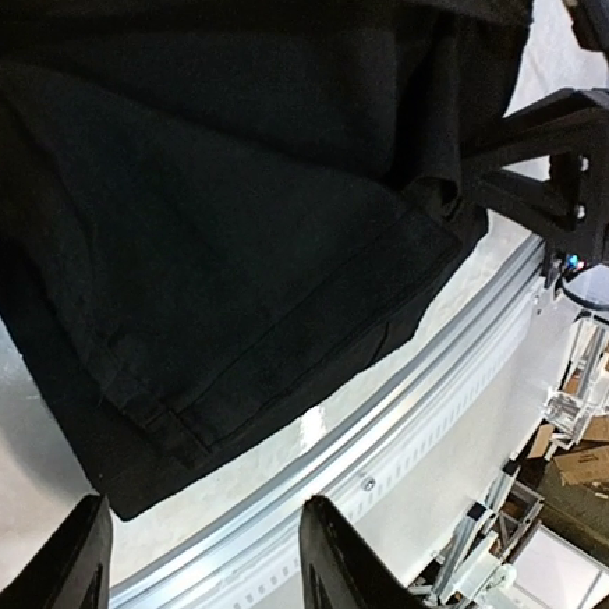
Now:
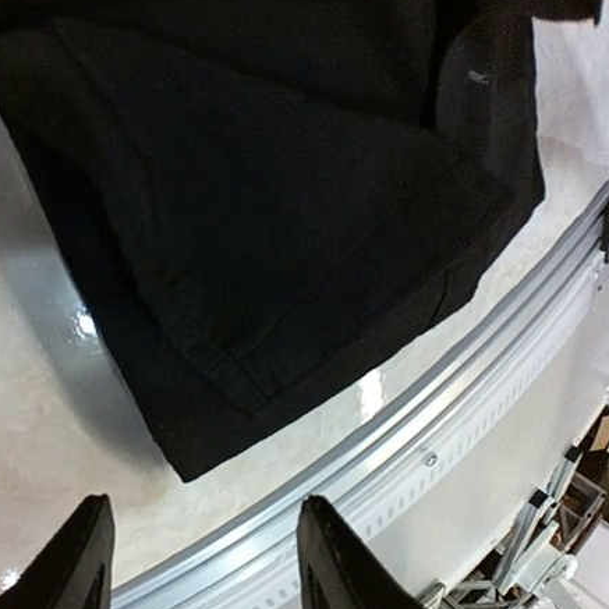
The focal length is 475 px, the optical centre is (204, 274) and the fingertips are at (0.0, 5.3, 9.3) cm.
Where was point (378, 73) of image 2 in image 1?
[331, 120]
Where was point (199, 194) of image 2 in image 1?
[139, 251]
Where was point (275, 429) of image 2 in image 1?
[214, 468]
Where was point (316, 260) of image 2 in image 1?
[257, 313]
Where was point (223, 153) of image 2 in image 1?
[164, 209]
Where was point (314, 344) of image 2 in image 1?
[254, 396]
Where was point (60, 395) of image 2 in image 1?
out of view
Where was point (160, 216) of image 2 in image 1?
[98, 275]
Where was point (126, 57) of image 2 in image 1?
[66, 105]
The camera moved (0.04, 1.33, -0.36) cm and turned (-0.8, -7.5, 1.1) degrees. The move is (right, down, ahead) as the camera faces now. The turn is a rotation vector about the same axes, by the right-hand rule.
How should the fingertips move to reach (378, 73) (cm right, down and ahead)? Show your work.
Same point in image 1: (331, 120)
Lens distortion: too large to triangulate
Depth ≈ 13.5 cm
Right of the camera ≈ 5.5 cm
Down from the camera ≈ -6.4 cm
Offset = (right, down, depth) − fingertips = (5.5, -6.4, 13.5) − (0.0, 5.3, 9.3) = (5.5, -11.7, 4.2) cm
If I closed now, would that point be between the fingertips? no
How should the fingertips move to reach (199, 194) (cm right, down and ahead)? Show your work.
Same point in image 1: (139, 251)
Lens distortion: small
Without the rotation = (139, 251) rotated by (0.8, 7.5, -1.1) degrees = (201, 245)
Disparity in y = 245 − 194 = 51 px
Pixels from centre = 245 − 274 = -29 px
Depth = (focal length × move down − pixels from centre × move ahead) ÷ disparity = (475 × 1.33 − (-29) × (-0.36)) ÷ 51 = (631.75 − 10.44) ÷ 51 = 621.31 ÷ 51 = 12.2 cm
Right of the camera = (x − centre x) × depth ÷ focal length = (199 − 204) × 12.2 ÷ 475 = -0.1 cm
Down from the camera = (y − centre y) × depth ÷ focal length = (194 − 274) × 12.2 ÷ 475 = -2.1 cm
Offset = (right, down, depth) − fingertips = (-0.1, -2.1, 12.2) − (0.0, 5.3, 9.3) = (-0.1, -7.4, 2.9) cm
If I closed now, would that point be between the fingertips? no
